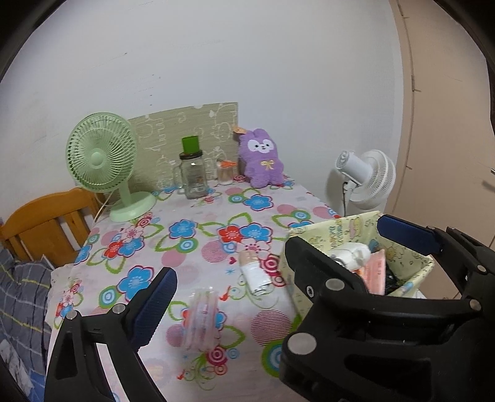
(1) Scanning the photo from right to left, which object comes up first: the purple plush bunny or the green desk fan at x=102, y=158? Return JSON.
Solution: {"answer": "the purple plush bunny"}
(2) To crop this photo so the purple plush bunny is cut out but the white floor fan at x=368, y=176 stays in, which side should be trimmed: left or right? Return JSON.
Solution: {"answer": "left"}
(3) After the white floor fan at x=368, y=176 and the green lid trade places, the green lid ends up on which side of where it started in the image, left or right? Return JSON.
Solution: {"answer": "right"}
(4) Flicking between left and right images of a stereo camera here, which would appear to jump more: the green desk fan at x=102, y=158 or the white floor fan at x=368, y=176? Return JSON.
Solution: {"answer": "the green desk fan"}
